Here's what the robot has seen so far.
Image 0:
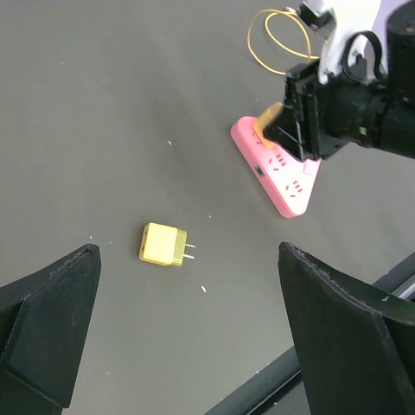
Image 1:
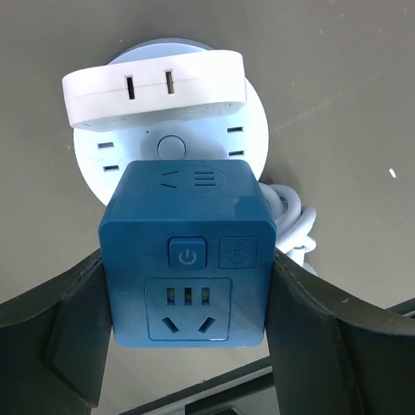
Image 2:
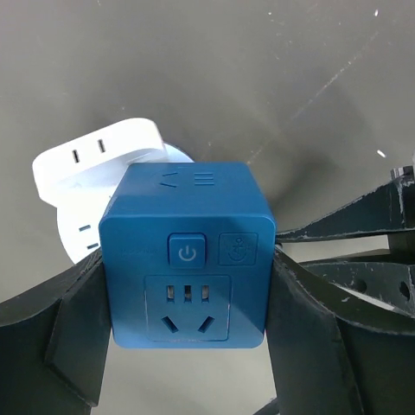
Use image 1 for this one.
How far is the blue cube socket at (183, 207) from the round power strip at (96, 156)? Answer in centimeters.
8.2
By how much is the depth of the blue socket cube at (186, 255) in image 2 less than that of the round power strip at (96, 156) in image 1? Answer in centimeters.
6.6
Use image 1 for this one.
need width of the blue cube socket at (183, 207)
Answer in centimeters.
5.8
